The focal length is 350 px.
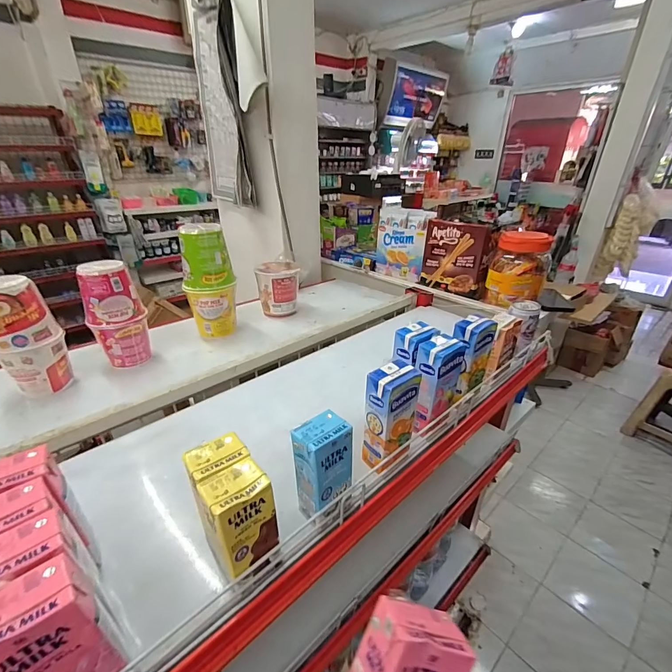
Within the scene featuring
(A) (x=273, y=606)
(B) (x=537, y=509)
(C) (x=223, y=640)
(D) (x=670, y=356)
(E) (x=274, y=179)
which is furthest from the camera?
(D) (x=670, y=356)

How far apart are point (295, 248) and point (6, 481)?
921 millimetres

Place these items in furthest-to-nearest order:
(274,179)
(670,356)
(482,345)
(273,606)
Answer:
(670,356) → (274,179) → (482,345) → (273,606)

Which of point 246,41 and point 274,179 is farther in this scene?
point 274,179

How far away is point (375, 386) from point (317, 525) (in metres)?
0.160

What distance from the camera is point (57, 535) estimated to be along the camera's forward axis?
0.741 feet

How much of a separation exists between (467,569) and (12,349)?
114.8cm

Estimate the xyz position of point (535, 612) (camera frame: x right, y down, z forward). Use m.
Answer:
(0.762, 1.058, 1.265)

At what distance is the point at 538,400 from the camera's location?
96.29 inches

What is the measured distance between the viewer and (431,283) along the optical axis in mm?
1007

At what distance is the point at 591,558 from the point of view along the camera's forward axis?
1.404 m

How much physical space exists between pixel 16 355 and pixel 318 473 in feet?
1.666

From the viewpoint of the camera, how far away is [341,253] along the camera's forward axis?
4.149ft

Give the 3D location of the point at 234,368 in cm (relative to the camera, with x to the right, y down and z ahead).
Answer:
(-17.4, 5.8, 60.1)

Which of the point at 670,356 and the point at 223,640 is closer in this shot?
the point at 223,640

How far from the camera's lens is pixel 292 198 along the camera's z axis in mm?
1045

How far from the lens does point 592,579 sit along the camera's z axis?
136.1 cm

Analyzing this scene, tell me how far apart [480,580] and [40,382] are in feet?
5.372

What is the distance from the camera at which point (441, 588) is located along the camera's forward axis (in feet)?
2.918

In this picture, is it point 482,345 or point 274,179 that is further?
point 274,179

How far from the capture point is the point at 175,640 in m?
0.264

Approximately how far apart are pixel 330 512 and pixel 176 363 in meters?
0.451

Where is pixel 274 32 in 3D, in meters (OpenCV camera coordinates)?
(-0.147, -0.716, 0.884)
